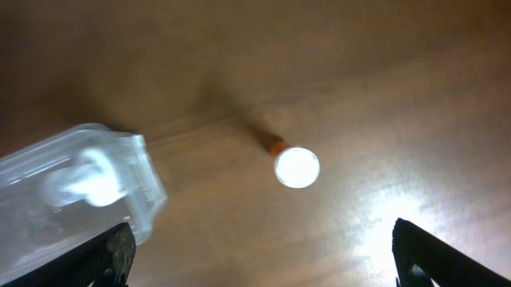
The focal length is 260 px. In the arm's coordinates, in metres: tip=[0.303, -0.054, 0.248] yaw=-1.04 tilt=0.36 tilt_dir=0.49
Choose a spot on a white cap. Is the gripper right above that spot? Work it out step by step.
White cap: at (297, 162)
Where the gripper would land: (251, 155)
Gap right in the picture ~ 0.037 m
Gap up in the picture ~ 0.010 m (as if seen from straight overhead; perspective puts the point's pixel below the landing spot)
Picture right, in the arm's axes = (cos(yaw), sin(yaw)) = (cos(-1.04), sin(-1.04)) = (0.506, -0.862)
Picture up, in the arm's axes = (-sin(yaw), cos(yaw)) = (0.862, 0.506)
Move = gap right * picture right + gap up * picture up = 0.037 * (0.506, -0.862) + 0.010 * (0.862, 0.506) = (0.027, -0.027) m
New position = tip + move = (0.303, -0.054) + (0.027, -0.027) = (0.330, -0.081) m
Distance to move = sqrt(0.027**2 + (-0.027)**2) = 0.038 m
Lined up (within 0.02 m)? 0.038 >= 0.02, so no
